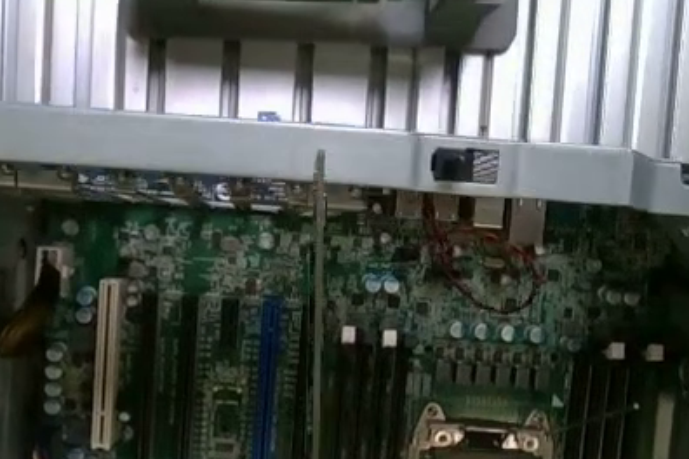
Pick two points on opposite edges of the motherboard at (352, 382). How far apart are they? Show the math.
Real span ~ 27.6 cm
Opposite edges: (44, 382), (571, 382)
Span in the image = 571 - 44 = 527 px
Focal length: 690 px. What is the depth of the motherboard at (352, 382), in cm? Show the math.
Distance = focal length * real span / span in the image = 690 * 27.6 / 527 = 36.1 cm
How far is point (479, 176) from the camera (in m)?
0.201
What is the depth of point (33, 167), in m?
0.238
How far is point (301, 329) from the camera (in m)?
0.355
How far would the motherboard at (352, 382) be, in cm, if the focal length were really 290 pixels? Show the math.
Distance = focal length * real span / span in the image = 290 * 27.6 / 527 = 15.2 cm
